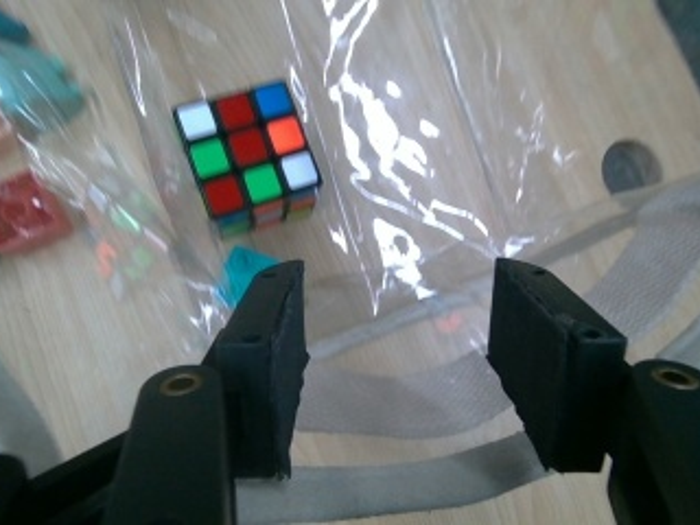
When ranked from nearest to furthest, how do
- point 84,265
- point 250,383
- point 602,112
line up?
1. point 250,383
2. point 84,265
3. point 602,112

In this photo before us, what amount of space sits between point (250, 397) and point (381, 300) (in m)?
0.213

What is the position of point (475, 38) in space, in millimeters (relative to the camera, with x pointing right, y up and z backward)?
(85, 151, -318)

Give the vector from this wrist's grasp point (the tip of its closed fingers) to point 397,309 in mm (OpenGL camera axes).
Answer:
(17, -21, -171)

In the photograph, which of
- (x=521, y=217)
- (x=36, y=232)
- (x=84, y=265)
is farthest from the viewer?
(x=521, y=217)

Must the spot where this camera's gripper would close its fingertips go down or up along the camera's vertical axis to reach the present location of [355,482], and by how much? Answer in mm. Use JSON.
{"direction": "down", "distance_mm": 30}

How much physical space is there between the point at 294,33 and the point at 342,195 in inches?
4.18

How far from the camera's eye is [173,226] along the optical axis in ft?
0.879

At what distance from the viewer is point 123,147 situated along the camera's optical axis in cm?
26.9

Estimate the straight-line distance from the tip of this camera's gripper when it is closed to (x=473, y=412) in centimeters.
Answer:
3.6

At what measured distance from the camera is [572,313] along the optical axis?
0.076 meters

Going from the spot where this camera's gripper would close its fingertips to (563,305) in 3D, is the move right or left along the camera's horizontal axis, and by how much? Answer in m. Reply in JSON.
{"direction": "right", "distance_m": 0.025}

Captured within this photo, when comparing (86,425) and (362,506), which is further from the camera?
(86,425)

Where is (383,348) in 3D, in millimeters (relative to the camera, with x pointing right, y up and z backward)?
(20, -51, -281)

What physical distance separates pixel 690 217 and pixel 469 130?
189 mm

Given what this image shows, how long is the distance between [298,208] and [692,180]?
174 mm

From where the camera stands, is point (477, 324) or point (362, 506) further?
point (477, 324)

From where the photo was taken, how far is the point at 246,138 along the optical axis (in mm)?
224

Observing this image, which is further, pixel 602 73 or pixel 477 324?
pixel 602 73

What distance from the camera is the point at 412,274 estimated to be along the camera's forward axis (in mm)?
289

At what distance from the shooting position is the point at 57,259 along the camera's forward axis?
0.837ft

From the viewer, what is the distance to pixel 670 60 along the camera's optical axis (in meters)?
0.345

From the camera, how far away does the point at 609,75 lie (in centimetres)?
33.4

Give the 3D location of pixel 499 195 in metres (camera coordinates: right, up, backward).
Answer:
(0.097, 0.043, -0.306)

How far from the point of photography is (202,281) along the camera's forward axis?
0.267 m

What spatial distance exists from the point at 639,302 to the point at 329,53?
0.781 feet

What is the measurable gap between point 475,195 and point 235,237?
0.498 ft
